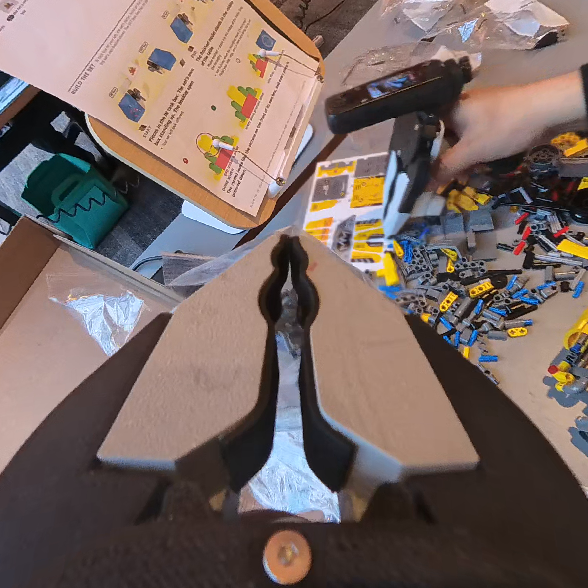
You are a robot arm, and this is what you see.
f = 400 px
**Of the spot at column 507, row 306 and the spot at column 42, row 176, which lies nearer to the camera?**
the spot at column 507, row 306

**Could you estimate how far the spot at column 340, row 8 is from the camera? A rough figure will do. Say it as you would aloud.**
two hundred centimetres

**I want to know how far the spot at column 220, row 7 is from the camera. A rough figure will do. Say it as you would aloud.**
fifty-one centimetres

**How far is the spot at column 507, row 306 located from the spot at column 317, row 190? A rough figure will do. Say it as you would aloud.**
thirty centimetres

